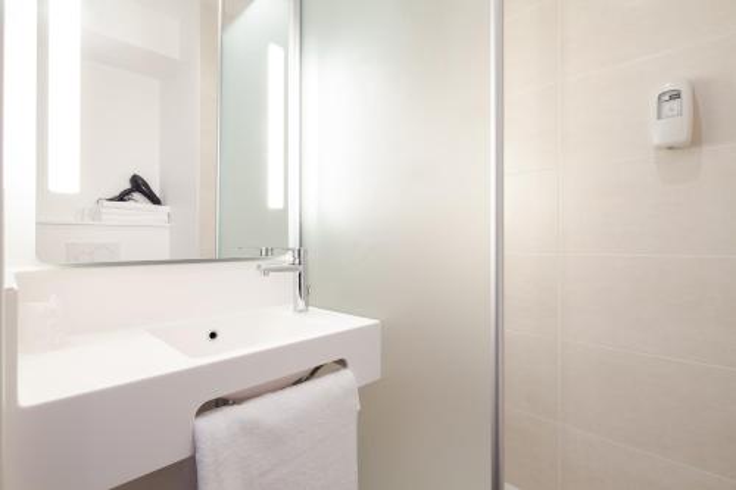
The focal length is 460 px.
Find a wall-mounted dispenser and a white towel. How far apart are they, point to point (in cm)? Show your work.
Wall-mounted dispenser: pixel (673, 115), depth: about 112.5 cm
White towel: pixel (283, 439), depth: about 95.9 cm
Difference across the image: about 118.5 cm
Depth difference = 112.5 - 95.9 = 16.6 cm
Distance = sqrt(difference across the image^2 + depth difference^2) = sqrt(118.5^2 + 16.6^2) = 119.7 cm
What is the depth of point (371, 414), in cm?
123.6
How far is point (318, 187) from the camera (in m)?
1.374
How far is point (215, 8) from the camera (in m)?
1.315
